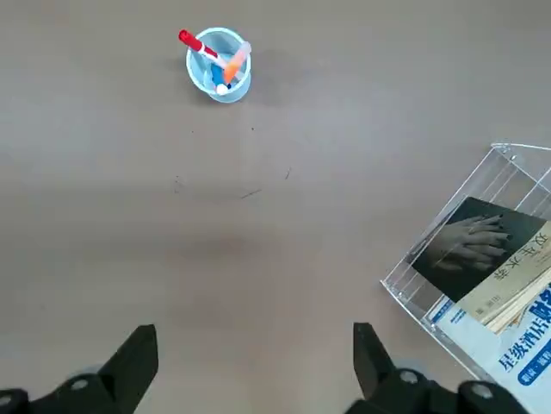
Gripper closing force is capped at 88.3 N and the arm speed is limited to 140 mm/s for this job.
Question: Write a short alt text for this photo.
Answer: Robot gripper above stationery and reading material

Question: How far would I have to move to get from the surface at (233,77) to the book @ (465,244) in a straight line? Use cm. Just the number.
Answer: 44.6

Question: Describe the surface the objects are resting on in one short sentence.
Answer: The objects rest on a plain, smooth greyish-beige surface with a few small marks.

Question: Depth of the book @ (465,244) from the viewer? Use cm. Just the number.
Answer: 52.5

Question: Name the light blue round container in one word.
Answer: Cup

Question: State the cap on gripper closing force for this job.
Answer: 88.3 N

